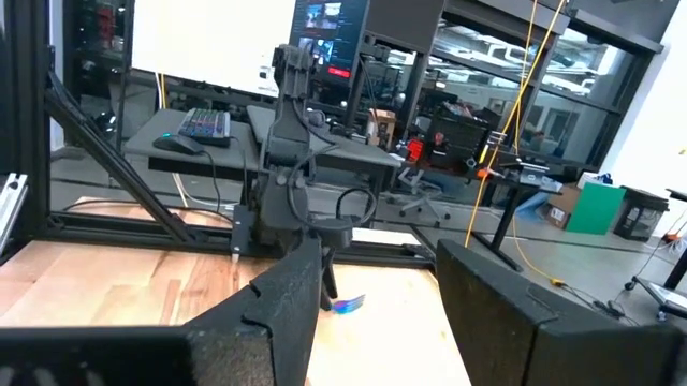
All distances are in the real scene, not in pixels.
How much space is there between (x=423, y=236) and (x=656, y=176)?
11.977 ft

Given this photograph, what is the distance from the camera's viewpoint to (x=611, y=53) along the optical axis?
4.47m

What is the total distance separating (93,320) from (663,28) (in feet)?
20.21

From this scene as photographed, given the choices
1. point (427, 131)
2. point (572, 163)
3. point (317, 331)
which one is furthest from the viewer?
point (572, 163)

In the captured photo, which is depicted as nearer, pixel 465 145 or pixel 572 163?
pixel 465 145

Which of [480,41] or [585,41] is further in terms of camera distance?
[585,41]

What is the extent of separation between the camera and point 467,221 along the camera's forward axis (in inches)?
156.91

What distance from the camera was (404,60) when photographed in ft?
11.90

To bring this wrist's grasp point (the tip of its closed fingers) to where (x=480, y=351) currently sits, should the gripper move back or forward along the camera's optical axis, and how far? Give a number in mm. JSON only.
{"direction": "back", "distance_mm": 32}

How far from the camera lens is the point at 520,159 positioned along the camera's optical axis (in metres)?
2.89

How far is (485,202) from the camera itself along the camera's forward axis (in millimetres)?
4834

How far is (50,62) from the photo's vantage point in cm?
47.7

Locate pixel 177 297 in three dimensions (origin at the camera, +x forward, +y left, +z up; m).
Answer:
(0.500, 0.250, -0.149)

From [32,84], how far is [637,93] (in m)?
6.29

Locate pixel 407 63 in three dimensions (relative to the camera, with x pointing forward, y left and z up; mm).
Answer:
(3645, -593, 1372)

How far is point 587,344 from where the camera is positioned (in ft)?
0.16

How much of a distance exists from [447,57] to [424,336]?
3809mm

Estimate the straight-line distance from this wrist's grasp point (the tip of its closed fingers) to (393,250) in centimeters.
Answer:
70.6

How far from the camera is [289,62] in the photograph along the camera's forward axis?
0.58 meters

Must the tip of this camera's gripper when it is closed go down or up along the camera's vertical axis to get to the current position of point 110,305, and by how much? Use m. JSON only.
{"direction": "down", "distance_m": 0.127}

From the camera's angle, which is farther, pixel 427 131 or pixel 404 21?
pixel 404 21

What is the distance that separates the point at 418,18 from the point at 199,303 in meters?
3.61

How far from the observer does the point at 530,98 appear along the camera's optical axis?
4177 millimetres

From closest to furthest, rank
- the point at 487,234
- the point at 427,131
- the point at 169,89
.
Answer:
1. the point at 427,131
2. the point at 169,89
3. the point at 487,234

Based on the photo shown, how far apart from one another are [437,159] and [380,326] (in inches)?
77.64

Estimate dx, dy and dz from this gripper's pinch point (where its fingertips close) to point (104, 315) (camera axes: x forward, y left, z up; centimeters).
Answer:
(32.7, 32.2, -13.5)

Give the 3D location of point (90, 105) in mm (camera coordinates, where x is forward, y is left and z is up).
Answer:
(3048, 2302, 788)
